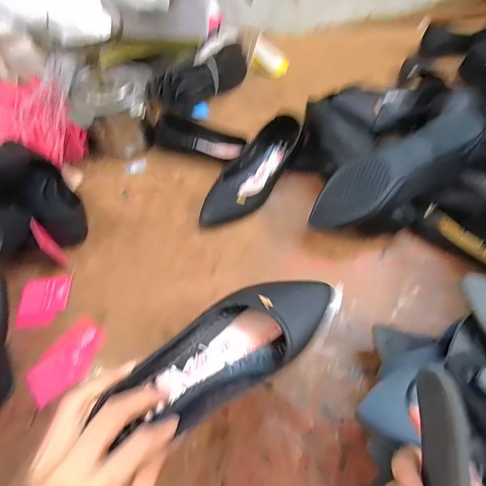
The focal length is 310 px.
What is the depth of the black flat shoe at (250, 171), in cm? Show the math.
Edges: (288, 115), (218, 225)
Physical size across the view ≈ 22.9 cm
Size in the image = √((288 - 218)² + (225 - 115)²) = 130 px
Distance = focal length × physical size / size in the image = 310 × 22.9 / 130 = 54.6 cm
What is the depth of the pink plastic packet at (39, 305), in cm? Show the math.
Edges: (16, 328), (71, 275)
Physical size across the view ≈ 11.6 cm
Size in the image = √((71 - 16)² + (328 - 275)²) = 76 px
Distance = focal length × physical size / size in the image = 310 × 11.6 / 76 = 47.3 cm
